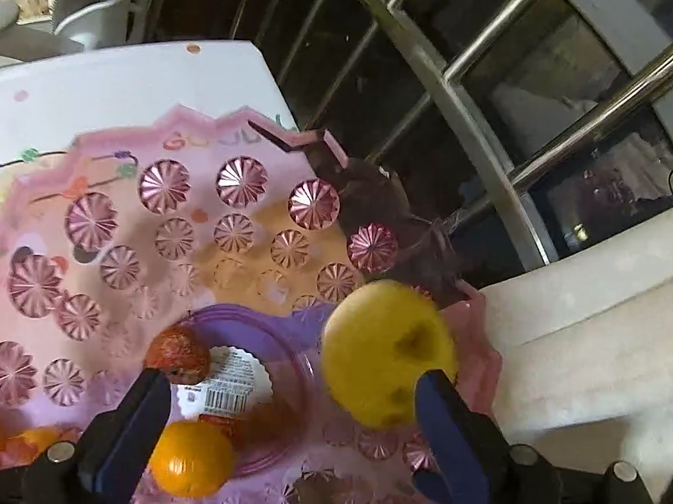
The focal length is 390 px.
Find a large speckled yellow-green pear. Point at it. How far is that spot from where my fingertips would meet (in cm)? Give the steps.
Where the fingertips would meet: at (288, 376), depth: about 13.1 cm
Large speckled yellow-green pear: at (386, 335), depth: about 16.9 cm
Ahead = object depth - fingertip depth = 16.9 - 13.1 = 3.8 cm
Right of the fingertips: about 4.4 cm
Down from the fingertips: about -0.8 cm
Straight-line distance = sqrt(ahead^2 + right^2 + down^2) = sqrt(3.8^2 + 4.4^2 + (-0.8)^2) = 5.9 cm
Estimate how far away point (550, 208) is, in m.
0.28
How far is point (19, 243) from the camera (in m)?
0.14
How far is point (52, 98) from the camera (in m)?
0.24
